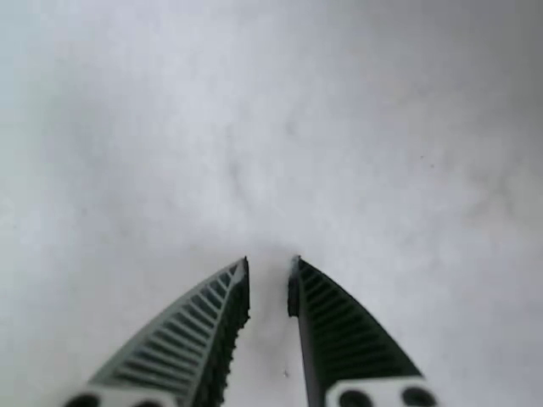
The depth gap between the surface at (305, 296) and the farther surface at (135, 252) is 4.4 cm.
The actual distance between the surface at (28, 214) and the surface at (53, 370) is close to 6.9 cm.
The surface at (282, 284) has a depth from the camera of 14.3 cm.
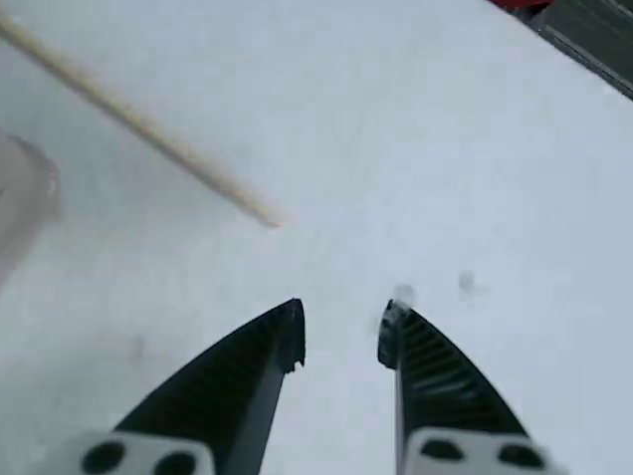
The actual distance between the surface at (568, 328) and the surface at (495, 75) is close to 15.3 cm.
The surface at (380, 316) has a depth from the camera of 22.0 cm.
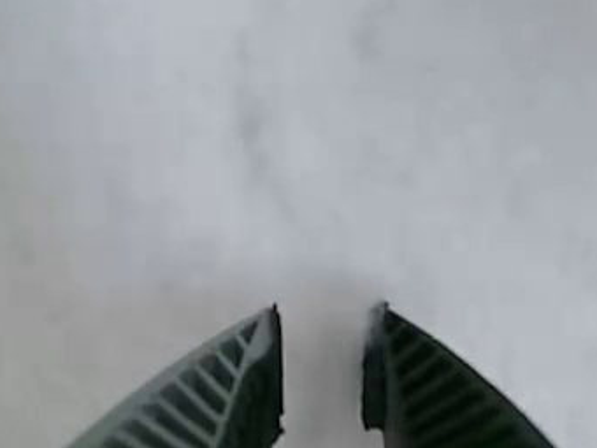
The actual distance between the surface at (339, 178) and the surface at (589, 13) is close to 4.7 cm.
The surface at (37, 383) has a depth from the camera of 15.2 cm.
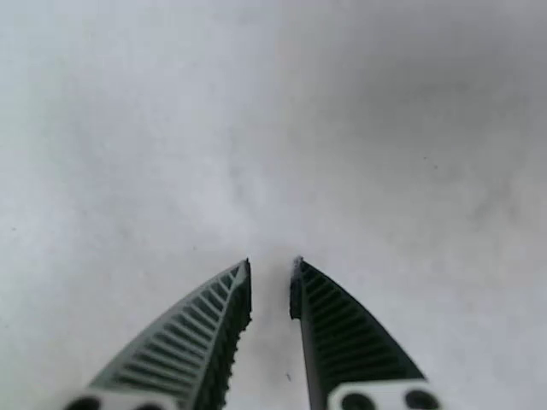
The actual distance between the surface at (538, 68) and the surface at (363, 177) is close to 6.2 cm.
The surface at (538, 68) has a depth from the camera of 11.9 cm.
